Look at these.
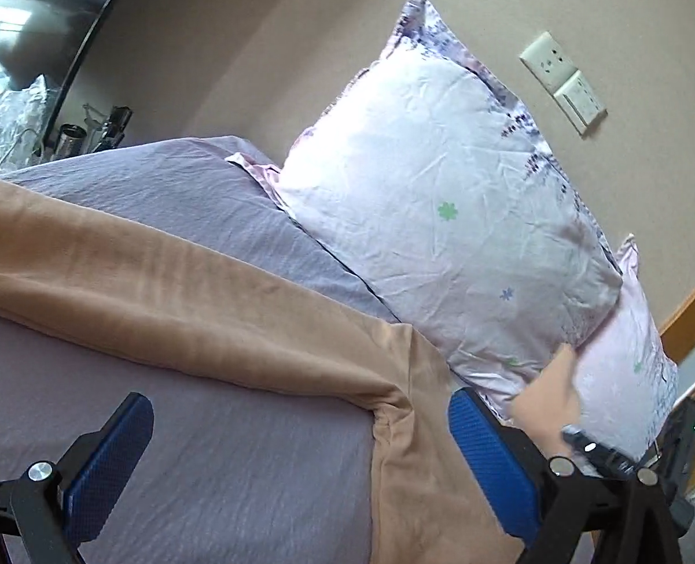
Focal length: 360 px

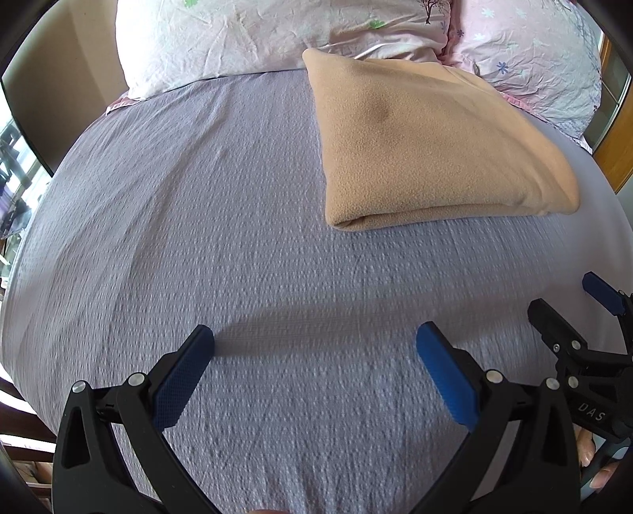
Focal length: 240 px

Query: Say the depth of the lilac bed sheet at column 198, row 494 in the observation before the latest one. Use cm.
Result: 12.5 cm.
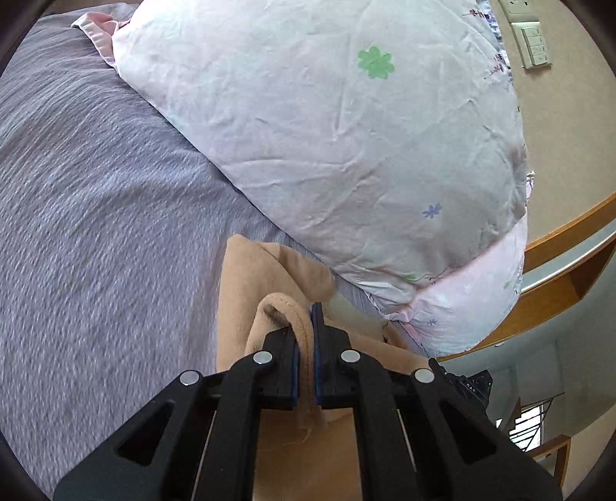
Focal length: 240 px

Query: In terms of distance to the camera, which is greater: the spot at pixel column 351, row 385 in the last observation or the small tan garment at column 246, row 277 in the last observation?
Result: The small tan garment at column 246, row 277 in the last observation.
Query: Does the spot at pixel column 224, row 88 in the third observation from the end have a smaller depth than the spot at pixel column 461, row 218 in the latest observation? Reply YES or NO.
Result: NO.
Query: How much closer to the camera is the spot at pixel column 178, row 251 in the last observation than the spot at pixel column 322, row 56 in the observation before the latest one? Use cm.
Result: 3.8 cm.
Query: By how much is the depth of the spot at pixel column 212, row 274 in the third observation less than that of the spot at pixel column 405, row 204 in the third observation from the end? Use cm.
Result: 24.0 cm.
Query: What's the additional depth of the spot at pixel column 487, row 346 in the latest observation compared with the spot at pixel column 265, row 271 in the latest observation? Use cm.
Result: 123.5 cm.
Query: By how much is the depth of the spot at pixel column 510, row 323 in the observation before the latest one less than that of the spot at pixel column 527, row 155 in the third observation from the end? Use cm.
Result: 28.4 cm.
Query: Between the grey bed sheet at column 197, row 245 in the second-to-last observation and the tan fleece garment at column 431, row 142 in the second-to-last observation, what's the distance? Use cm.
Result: 14.9 cm.
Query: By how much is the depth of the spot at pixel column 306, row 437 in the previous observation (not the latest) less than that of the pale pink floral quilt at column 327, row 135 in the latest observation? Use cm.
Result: 4.2 cm.
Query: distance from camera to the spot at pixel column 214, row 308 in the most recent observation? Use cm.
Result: 12.8 cm.
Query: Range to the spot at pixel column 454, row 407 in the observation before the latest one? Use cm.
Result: 6.3 cm.
